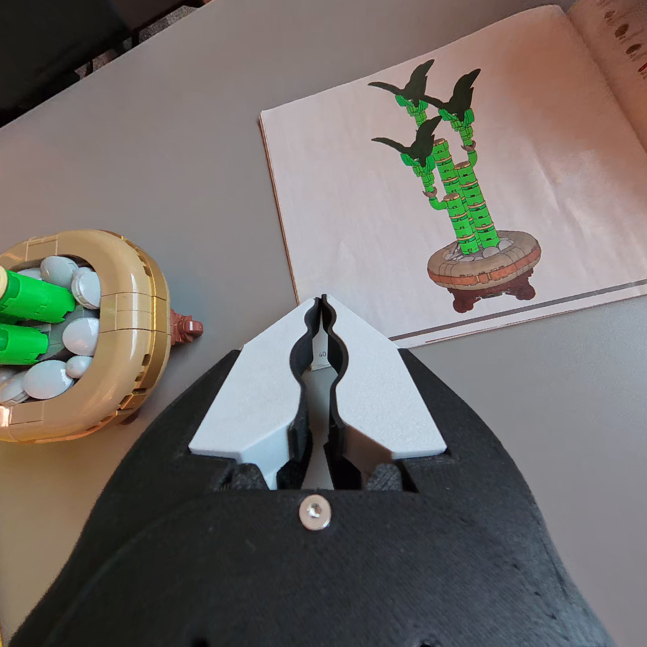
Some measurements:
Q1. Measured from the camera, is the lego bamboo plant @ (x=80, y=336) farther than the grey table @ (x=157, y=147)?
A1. no

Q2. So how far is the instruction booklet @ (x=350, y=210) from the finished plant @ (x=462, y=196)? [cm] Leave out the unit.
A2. 6.4

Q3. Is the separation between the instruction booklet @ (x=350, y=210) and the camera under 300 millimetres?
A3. yes

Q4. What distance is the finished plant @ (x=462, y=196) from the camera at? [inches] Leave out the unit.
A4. 6.1

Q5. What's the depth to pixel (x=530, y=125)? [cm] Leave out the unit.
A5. 15.4

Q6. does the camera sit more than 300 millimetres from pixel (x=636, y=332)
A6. no

